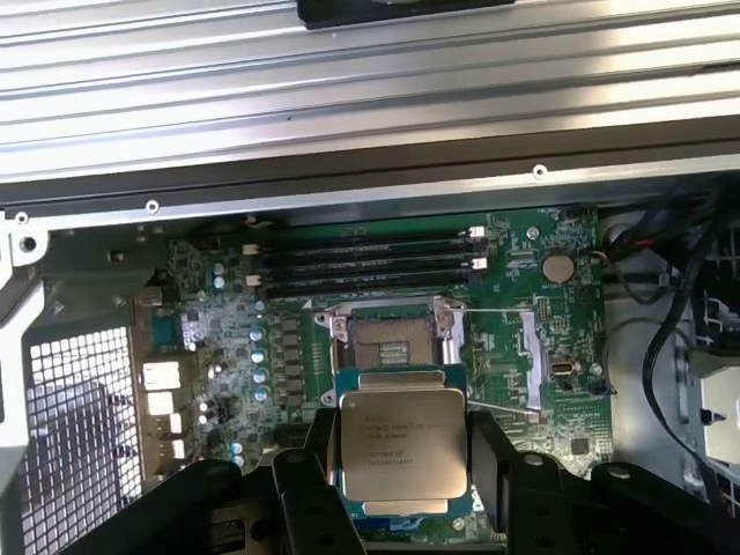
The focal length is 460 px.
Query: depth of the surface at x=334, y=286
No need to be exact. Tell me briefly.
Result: Approximately 0.31 meters.
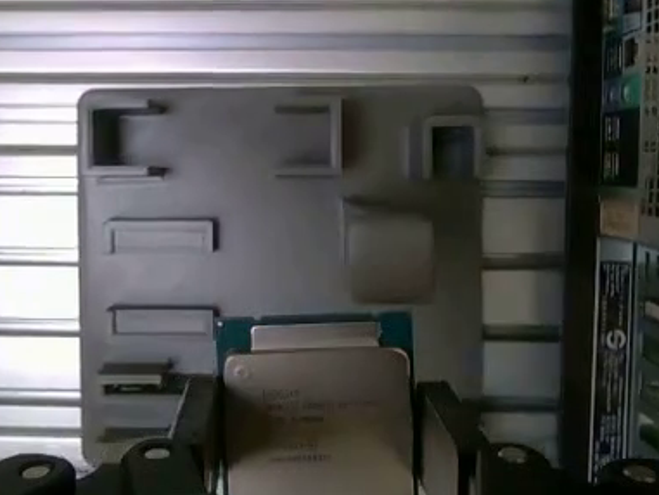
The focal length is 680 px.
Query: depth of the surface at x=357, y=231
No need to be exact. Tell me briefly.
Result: Approximately 0.23 meters.
